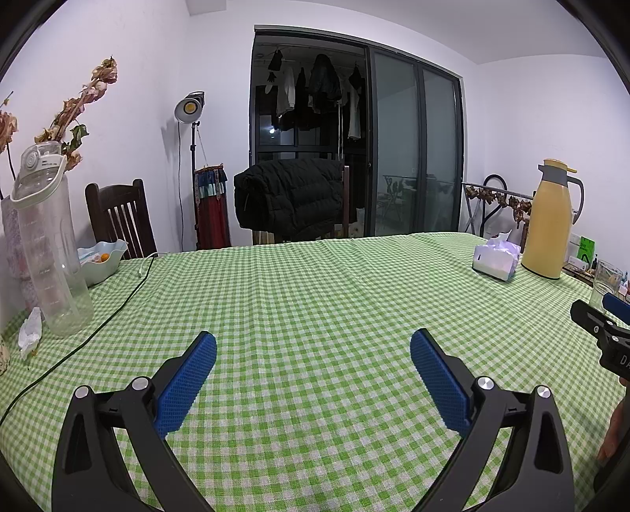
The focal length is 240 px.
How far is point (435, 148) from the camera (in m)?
2.112
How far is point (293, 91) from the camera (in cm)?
238.5
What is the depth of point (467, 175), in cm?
224.9
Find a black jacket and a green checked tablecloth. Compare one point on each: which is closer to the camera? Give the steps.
Black jacket: pixel (291, 201), depth ≈ 99.5 cm
Green checked tablecloth: pixel (315, 284), depth ≈ 41.1 cm
Compare the depths: 41.1 < 99.5
Answer: green checked tablecloth
